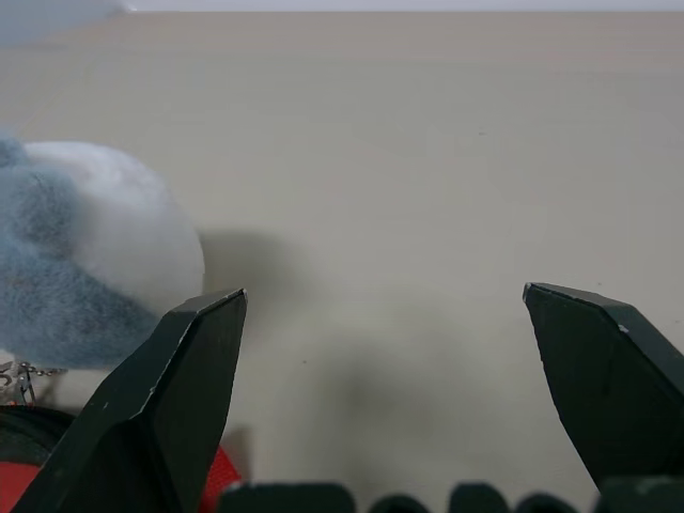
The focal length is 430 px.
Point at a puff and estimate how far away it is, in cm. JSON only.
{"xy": [87, 268], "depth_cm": 11.0}
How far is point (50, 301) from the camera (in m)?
0.110
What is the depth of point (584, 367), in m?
0.078
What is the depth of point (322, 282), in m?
0.175
